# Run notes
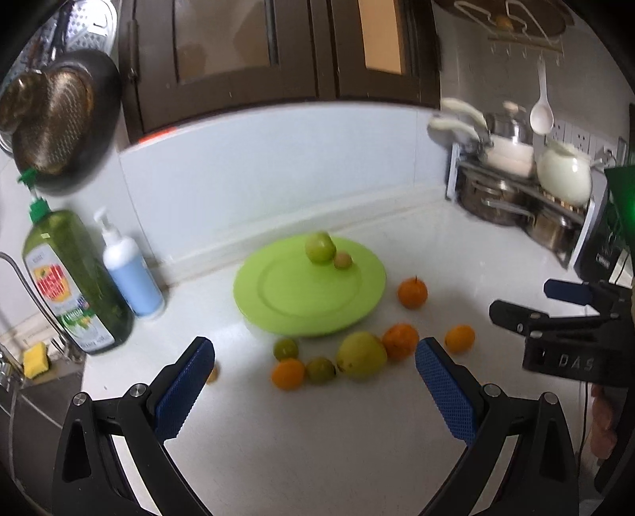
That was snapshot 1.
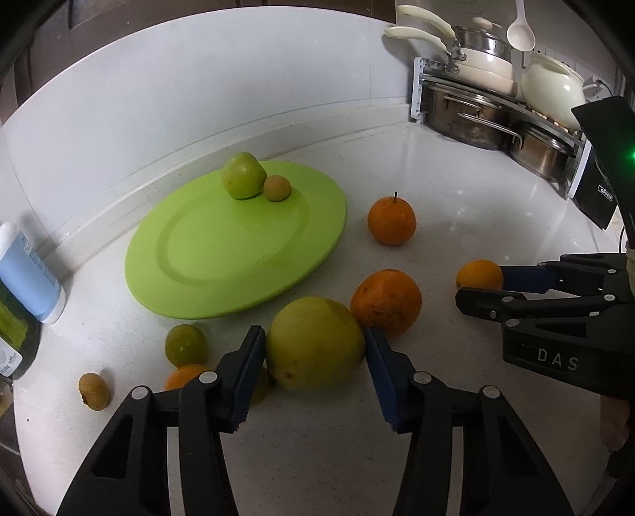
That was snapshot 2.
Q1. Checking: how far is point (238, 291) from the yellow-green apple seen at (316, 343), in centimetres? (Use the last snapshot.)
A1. The distance is about 8 cm.

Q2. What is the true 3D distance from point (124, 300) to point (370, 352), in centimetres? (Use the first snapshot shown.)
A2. Roughly 37 cm.

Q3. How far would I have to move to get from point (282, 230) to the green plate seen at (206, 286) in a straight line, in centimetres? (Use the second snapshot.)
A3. They're about 8 cm apart.

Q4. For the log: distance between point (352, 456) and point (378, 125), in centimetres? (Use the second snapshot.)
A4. Best guess: 52 cm.

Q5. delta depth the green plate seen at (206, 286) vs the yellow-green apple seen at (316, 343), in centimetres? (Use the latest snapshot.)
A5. Something like 7 cm.

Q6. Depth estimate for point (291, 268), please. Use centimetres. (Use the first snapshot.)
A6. Roughly 39 cm from the viewpoint.

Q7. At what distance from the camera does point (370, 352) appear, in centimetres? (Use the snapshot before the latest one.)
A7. Point (370, 352) sits about 22 cm away.

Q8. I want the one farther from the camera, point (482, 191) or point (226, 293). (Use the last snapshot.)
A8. Point (482, 191), by depth.

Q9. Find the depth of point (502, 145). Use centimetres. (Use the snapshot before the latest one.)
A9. It's about 39 cm away.

